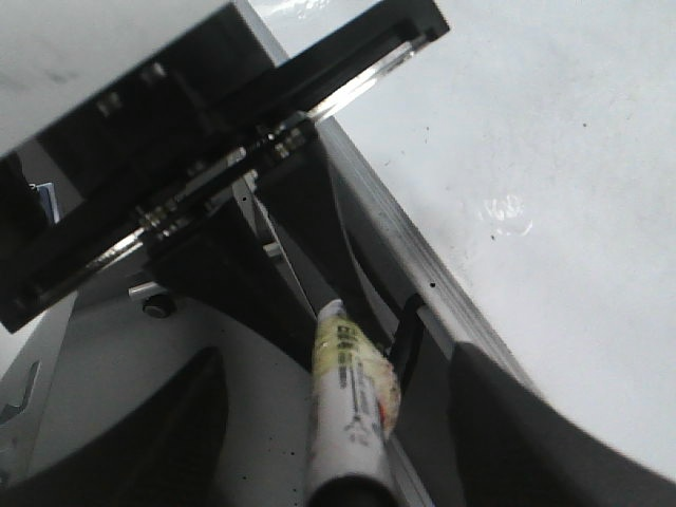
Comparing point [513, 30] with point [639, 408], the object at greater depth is point [513, 30].
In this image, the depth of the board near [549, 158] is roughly 25.3 centimeters.
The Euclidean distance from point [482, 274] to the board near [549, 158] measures 6.5 centimeters.
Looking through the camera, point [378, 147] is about 32.9 centimeters away.
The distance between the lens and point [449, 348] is 27.0 centimeters.
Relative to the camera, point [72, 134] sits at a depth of 14.1 centimeters.
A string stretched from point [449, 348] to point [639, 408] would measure 8.9 centimeters.
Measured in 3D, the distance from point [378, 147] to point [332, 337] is 20.0 centimeters.
